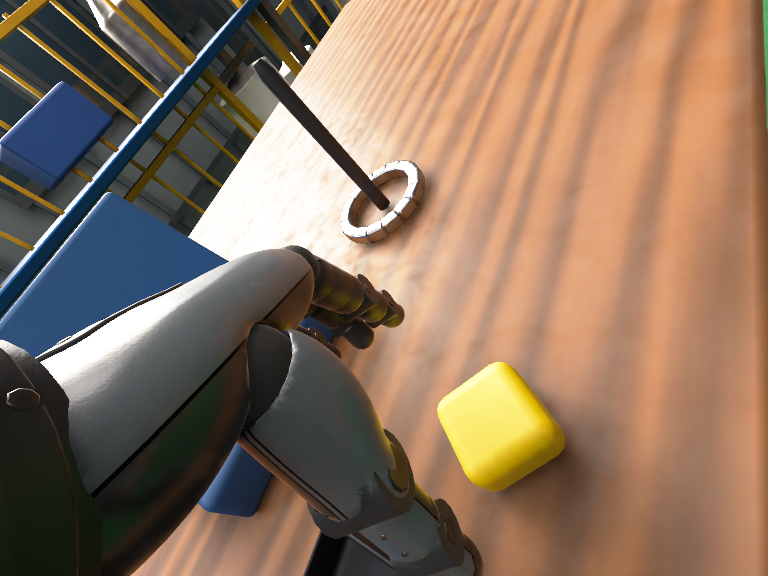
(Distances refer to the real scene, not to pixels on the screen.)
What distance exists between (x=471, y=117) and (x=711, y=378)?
0.35m

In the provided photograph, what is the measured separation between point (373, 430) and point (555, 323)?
0.612 ft

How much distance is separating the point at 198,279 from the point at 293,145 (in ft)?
2.52

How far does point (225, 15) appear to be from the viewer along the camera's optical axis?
2.98 m

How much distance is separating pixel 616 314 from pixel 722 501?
99 millimetres

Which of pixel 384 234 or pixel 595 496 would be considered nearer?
pixel 595 496

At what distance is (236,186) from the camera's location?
88.6cm

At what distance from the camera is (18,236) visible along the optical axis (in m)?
2.83

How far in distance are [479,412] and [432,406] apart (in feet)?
0.21

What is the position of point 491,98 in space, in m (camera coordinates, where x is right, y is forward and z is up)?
(0.124, 0.425, 0.219)

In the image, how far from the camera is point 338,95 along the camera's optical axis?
2.555ft

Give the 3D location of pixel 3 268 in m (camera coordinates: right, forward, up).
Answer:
(-2.811, 2.720, 0.144)

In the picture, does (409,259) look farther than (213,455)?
Yes

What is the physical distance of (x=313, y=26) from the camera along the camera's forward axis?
15.358 ft

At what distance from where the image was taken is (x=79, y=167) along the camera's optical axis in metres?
3.09

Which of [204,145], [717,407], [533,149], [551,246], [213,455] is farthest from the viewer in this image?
[204,145]

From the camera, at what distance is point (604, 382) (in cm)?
20.7

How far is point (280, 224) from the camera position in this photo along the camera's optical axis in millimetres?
603

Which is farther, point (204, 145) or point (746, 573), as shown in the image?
point (204, 145)

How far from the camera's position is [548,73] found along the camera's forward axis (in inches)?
15.17

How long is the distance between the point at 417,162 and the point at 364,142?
0.529 ft

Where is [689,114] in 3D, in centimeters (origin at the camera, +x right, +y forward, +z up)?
(21.8, 26.3, 12.4)

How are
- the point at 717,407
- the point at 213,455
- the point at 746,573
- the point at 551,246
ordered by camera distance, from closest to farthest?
1. the point at 213,455
2. the point at 746,573
3. the point at 717,407
4. the point at 551,246
